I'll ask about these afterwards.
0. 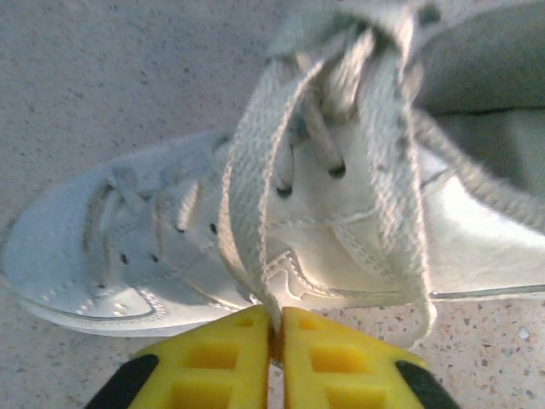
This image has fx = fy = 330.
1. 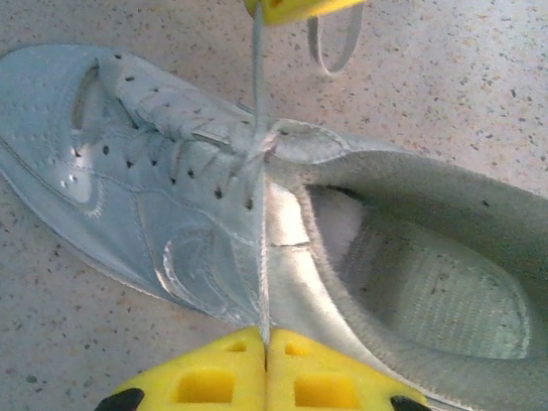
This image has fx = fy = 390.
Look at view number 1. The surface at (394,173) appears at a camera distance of 11.2 cm.
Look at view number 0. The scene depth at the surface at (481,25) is 8.4 cm.
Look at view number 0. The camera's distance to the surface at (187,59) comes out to 22.6 cm.
